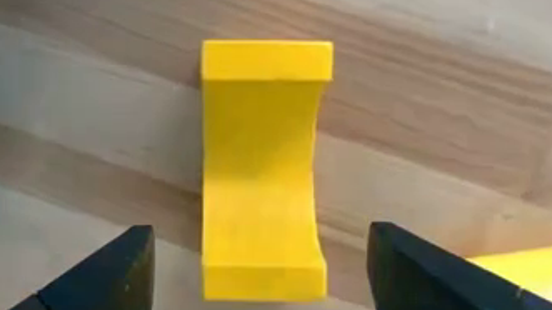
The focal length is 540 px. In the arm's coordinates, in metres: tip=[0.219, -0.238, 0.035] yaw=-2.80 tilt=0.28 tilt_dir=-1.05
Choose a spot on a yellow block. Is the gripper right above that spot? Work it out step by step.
Yellow block: at (262, 169)
Where the gripper would land: (260, 216)
Offset right in the image ≈ 0.001 m
Offset up in the image ≈ 0.011 m
Image right, in the arm's axes = (cos(yaw), sin(yaw)) = (cos(-2.80), sin(-2.80)) = (-0.942, -0.335)
Image up, in the arm's axes = (-sin(yaw), cos(yaw)) = (0.335, -0.942)
Move = offset right × image right + offset up × image up = 0.001 × (-0.942, -0.335) + 0.011 × (0.335, -0.942) = (0.003, -0.011) m
Goal = tip + move = (0.219, -0.238) + (0.003, -0.011) = (0.222, -0.249) m
Length of the move = √(0.003² + (-0.011)²) = 0.011 m
Lined up (within 0.02 m)? 0.011 < 0.02, so yes
